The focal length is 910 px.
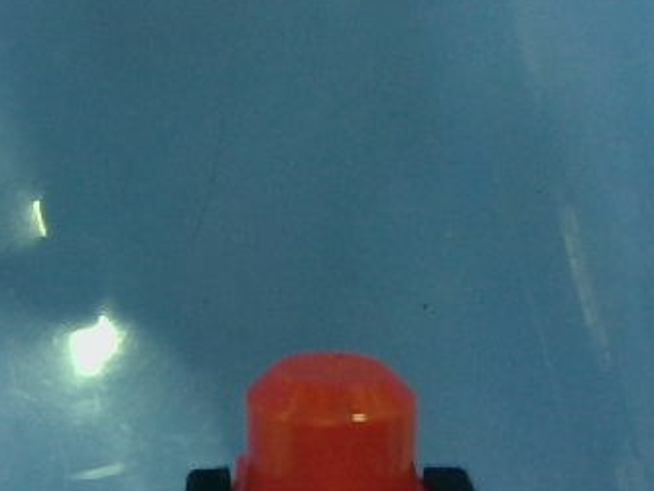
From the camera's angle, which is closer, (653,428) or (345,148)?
(345,148)

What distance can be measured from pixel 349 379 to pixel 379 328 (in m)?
0.092

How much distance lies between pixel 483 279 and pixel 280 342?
55mm

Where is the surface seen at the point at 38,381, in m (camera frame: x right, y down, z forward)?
(-0.071, 0.034, 0.222)

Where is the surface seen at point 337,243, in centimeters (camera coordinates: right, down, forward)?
(0.3, -0.1, 22.9)

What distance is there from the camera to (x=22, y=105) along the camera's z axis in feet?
0.683

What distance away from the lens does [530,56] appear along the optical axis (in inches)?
9.05

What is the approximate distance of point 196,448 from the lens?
0.233m

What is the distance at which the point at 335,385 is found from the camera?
0.142 metres

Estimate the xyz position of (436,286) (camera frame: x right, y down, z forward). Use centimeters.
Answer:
(2.8, 1.0, 23.6)

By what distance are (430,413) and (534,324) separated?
0.036m

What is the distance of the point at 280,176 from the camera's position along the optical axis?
223 mm

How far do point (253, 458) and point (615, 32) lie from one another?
0.151 m

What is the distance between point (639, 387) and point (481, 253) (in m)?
0.059

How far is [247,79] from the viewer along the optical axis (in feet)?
0.711

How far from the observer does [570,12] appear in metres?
0.230

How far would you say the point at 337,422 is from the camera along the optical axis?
0.448 ft

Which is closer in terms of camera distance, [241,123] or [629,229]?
[241,123]

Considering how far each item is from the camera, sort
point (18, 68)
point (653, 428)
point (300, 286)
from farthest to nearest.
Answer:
point (653, 428) → point (300, 286) → point (18, 68)

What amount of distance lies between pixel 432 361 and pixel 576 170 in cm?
6.1

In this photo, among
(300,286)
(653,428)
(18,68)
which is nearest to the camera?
(18,68)

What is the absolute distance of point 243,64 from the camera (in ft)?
0.708

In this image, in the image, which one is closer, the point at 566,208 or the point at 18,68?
the point at 18,68
